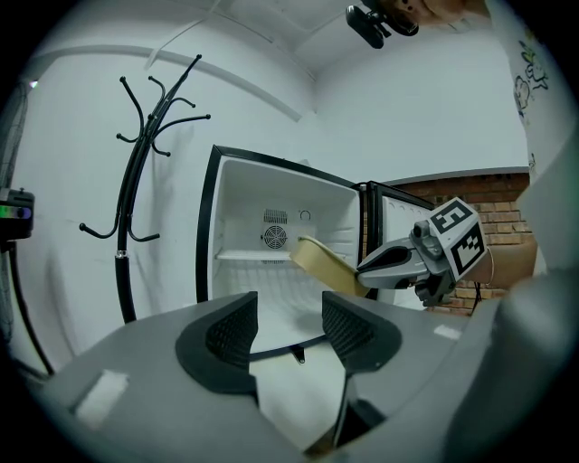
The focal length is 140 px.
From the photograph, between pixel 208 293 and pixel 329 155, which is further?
pixel 329 155

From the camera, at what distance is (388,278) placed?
0.162 meters

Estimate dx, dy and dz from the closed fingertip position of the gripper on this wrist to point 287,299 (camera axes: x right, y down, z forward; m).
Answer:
(-0.022, 0.222, 0.381)

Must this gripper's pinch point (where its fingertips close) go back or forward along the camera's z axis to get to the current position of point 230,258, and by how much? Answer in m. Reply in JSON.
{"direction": "forward", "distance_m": 0.157}

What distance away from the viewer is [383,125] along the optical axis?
0.702m

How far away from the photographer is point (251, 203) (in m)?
0.452

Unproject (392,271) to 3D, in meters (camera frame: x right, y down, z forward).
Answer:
(0.143, 0.061, 0.162)

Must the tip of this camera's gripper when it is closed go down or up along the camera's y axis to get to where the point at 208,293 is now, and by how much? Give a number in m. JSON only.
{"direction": "down", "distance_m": 0.067}

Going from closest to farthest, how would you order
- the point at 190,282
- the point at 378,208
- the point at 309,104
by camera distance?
the point at 378,208 < the point at 190,282 < the point at 309,104

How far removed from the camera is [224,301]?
78 mm

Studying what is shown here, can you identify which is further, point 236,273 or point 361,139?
point 361,139

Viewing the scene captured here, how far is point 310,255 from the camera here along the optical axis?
20.5cm

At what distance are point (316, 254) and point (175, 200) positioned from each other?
26.06 inches

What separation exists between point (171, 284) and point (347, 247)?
737mm

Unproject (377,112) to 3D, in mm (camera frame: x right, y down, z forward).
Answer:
(639, -855, 721)

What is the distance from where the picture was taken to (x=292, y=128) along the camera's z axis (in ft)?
3.122

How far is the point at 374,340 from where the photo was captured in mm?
43

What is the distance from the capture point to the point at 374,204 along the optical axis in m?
0.338

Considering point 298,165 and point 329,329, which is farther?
point 298,165

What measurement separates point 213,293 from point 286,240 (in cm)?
31.2

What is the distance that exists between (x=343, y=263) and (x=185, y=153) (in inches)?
31.80

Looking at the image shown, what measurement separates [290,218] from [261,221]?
4.53 inches

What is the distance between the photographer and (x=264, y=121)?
0.806 metres

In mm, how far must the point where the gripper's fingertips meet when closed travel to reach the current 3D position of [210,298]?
204

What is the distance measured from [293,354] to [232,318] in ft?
1.130

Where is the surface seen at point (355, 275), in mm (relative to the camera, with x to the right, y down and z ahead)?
(104, 75, 199)

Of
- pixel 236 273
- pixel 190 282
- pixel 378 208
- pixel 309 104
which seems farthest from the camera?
pixel 309 104
